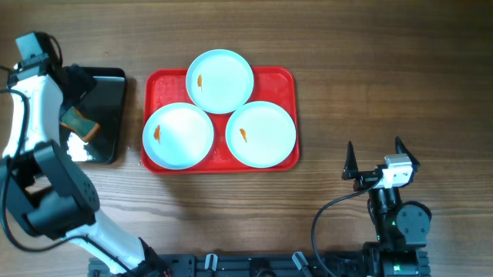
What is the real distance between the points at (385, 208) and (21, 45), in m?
0.738
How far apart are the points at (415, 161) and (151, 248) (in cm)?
55.6
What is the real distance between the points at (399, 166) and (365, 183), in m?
0.114
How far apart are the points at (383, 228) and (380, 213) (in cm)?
2.7
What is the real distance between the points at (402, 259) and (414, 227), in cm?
8.9
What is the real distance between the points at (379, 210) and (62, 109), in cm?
69.0
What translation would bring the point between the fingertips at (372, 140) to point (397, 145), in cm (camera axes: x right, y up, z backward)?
5.0, -1.1, 0.5
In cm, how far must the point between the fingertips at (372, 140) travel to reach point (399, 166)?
7.9
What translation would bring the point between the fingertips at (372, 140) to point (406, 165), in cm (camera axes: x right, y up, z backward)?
5.5, -5.1, 3.8
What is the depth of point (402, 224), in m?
0.586
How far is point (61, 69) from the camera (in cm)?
63.1
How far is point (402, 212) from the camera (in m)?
0.593
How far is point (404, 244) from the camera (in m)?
0.584
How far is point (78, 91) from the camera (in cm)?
77.2
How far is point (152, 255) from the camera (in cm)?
69.9
